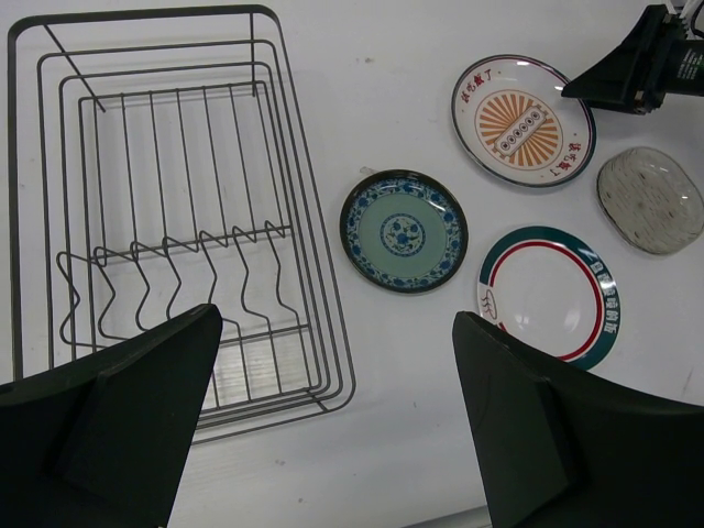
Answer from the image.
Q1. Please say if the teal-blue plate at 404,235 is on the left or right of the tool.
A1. Right

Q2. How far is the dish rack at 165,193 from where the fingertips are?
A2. 40.4 cm

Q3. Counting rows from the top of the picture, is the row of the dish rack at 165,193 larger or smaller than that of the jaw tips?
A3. Smaller

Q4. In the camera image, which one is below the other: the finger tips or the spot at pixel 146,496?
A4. The spot at pixel 146,496

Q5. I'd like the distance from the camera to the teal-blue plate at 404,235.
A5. 50.8 cm

